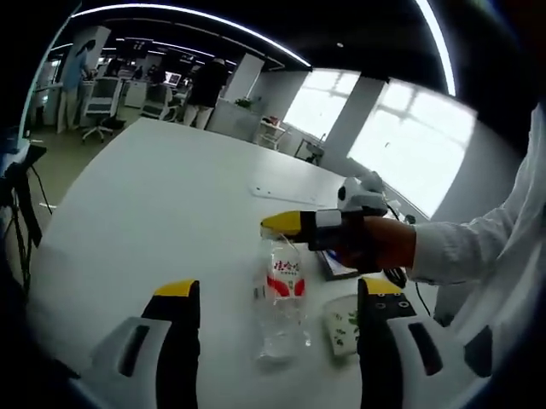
**Question:** What is the distance between the camera and the spot at pixel column 290, row 355? I need it in m. Just the number.
**Answer:** 0.16

**Question:** Is the separation between the spot at pixel column 229, row 128 and the camera under 3.5 metres?
**Answer:** yes

**Question:** what depth is the spot at pixel column 229, row 152 at
I need it in m. Just the number.
**Answer:** 0.70

**Question:** Which is nearer to the camera, would you say: the spot at pixel column 423, row 121 or the spot at pixel column 318, row 150?
**Answer:** spot at pixel column 423, row 121

